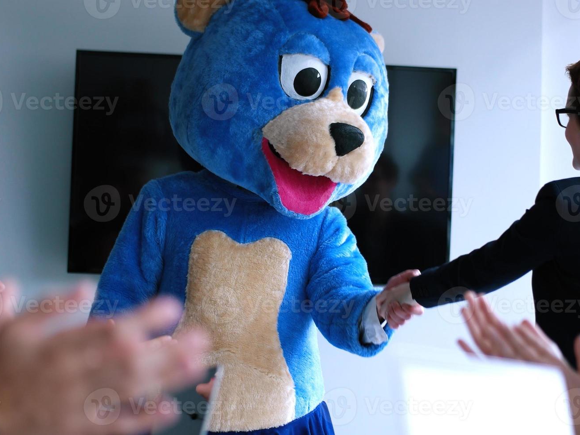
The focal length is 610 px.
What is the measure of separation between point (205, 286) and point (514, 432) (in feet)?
2.64

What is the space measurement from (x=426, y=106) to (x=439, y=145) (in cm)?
17

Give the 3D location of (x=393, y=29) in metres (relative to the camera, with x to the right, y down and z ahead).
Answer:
(0.45, -0.82, 2.64)

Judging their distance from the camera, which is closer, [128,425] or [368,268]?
[128,425]

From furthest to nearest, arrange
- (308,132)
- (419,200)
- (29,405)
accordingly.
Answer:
(419,200)
(308,132)
(29,405)

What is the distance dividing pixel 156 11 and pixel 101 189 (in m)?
0.79

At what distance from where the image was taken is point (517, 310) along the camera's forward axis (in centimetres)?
266

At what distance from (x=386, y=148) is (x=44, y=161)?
4.72 ft

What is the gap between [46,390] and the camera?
482 mm

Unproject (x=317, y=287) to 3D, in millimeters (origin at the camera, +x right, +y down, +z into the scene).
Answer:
(69, 171, 1483)

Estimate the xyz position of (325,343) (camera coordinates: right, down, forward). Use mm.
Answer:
(156, 551, 2660)

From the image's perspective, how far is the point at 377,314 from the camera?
55.6 inches

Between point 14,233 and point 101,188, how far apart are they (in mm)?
443

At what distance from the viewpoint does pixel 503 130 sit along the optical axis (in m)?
2.63

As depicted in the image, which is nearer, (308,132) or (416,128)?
(308,132)

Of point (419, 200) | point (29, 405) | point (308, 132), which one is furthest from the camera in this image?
point (419, 200)

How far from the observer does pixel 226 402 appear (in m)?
1.39

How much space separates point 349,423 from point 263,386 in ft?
4.60

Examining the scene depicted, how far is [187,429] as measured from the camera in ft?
2.75

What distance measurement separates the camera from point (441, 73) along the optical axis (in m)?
2.56

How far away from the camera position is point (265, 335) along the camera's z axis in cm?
144

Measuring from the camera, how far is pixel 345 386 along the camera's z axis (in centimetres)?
266

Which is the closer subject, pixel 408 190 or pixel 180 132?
pixel 180 132
